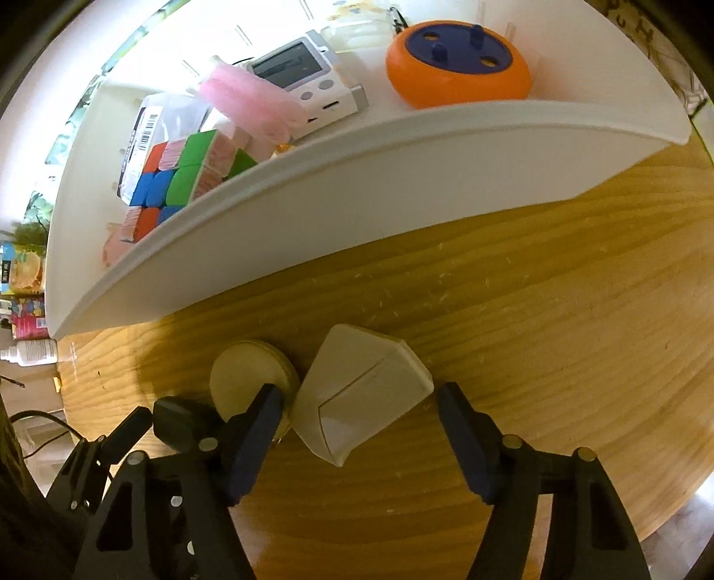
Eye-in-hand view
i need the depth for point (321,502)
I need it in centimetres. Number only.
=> 13.2
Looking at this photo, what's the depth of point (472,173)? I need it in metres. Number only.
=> 0.062
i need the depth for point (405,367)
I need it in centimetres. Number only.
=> 9.8
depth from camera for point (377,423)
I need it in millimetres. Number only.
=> 100
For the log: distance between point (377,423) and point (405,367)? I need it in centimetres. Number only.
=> 2.5
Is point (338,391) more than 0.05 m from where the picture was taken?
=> Yes
